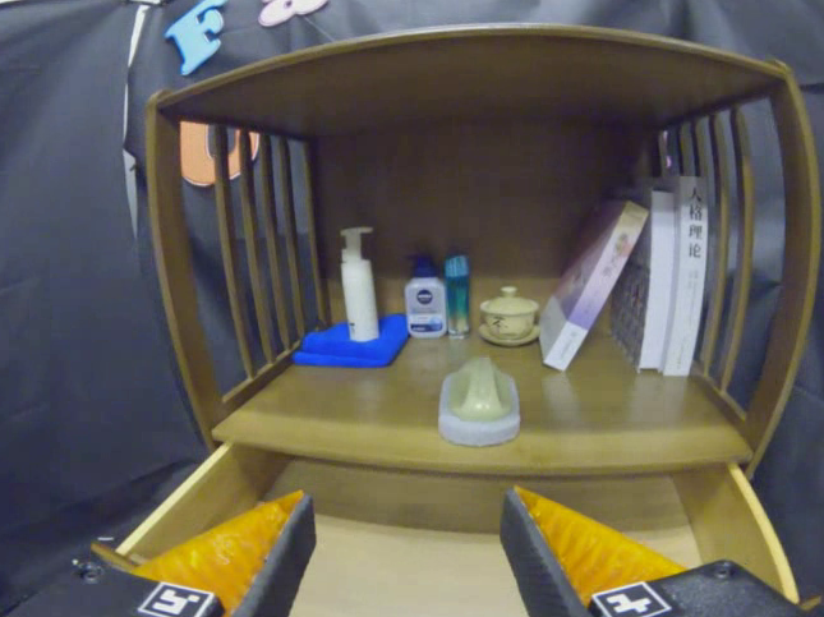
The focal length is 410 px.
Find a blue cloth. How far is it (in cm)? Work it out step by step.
Location: (326, 350)
Endpoints: (294, 357), (407, 336)
Size in the image = sqrt((407 - 294)^2 + (357 - 336)^2) = 115 px
Physical size ≈ 16.4 cm
Depth = focal length * physical size / size in the image = 410 * 16.4 / 115 = 58.5 cm
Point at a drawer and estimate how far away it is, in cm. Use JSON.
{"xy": [405, 612], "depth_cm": 27.8}
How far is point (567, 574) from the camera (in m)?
0.083
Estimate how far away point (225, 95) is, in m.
0.288
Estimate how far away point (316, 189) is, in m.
0.604
